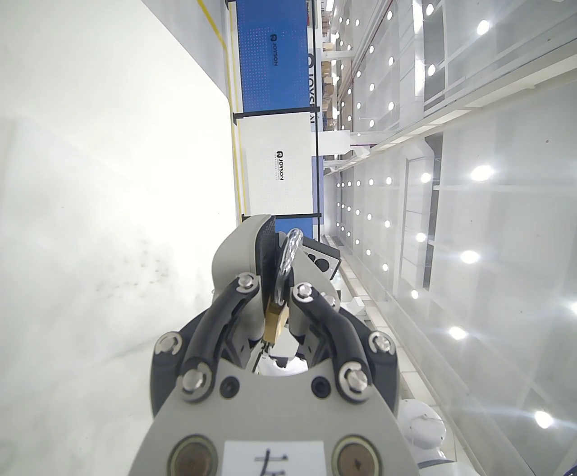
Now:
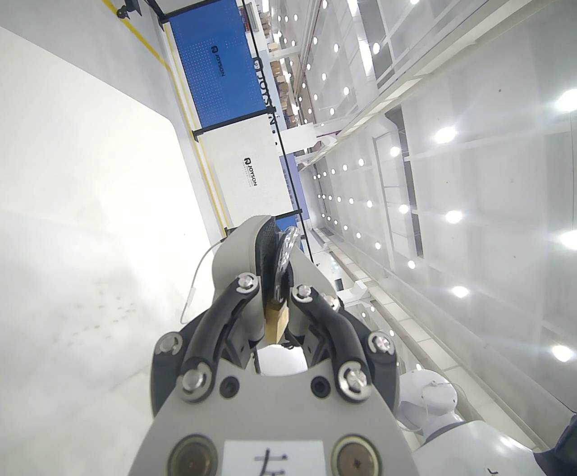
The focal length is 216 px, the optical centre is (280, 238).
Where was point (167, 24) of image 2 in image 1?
[233, 3]
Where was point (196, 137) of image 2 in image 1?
[236, 120]
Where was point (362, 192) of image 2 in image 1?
[382, 211]
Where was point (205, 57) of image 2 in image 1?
[262, 43]
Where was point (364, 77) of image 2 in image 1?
[412, 96]
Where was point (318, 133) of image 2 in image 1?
[353, 142]
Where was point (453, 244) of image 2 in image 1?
[462, 284]
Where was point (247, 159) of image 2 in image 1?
[279, 152]
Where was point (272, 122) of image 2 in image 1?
[312, 121]
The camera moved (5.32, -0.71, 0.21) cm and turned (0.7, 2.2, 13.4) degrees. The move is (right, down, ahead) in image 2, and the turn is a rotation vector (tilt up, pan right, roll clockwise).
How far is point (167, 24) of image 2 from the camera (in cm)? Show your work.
Same point in image 1: (233, 3)
Lens distortion: too large to triangulate
Estimated depth ≈ 255.5 cm
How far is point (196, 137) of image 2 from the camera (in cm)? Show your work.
Same point in image 1: (236, 120)
Lens distortion: small
Without the rotation = (236, 120) rotated by (-0.7, -2.2, -13.4) degrees = (202, 137)
Parallax in x = 202 - 196 = 6 px, too small to triangulate
Estimated depth ≈ 291.5 cm
